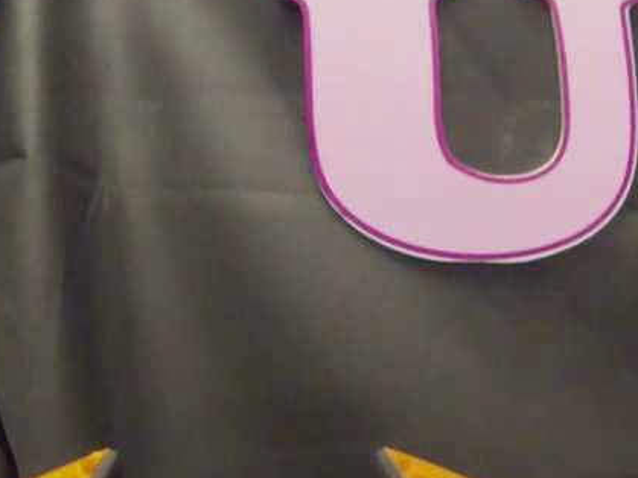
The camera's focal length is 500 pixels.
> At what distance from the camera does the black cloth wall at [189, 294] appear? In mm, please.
383 mm or so.
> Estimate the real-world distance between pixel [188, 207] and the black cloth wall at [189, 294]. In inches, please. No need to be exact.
Best guess: 3 in.
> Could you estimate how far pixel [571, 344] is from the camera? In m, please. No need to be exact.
That's 0.37 m.
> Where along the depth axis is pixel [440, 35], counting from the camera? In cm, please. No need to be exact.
About 34 cm from the camera.
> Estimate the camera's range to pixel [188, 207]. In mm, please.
Close to 379 mm.
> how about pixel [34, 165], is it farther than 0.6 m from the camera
no
